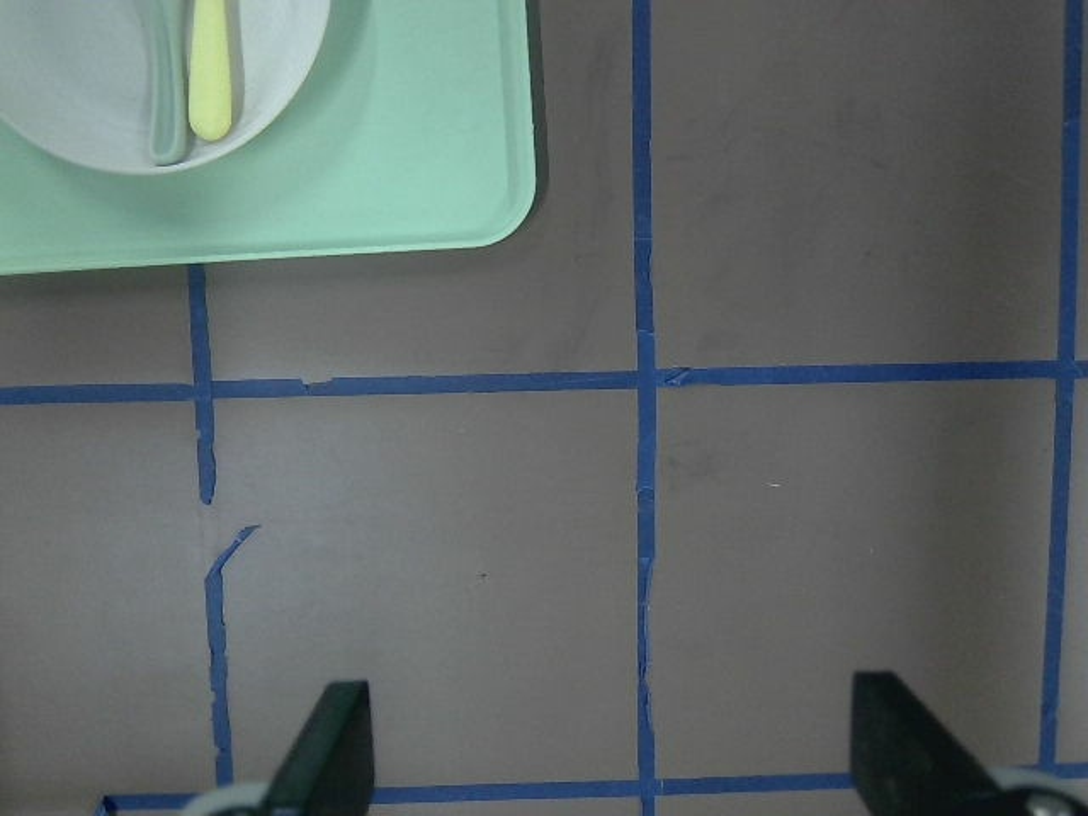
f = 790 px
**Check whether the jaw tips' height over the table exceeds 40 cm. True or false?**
false

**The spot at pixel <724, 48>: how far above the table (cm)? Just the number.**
0.0

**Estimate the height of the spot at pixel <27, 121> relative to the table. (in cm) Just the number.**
1.8

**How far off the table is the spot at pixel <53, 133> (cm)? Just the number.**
1.9

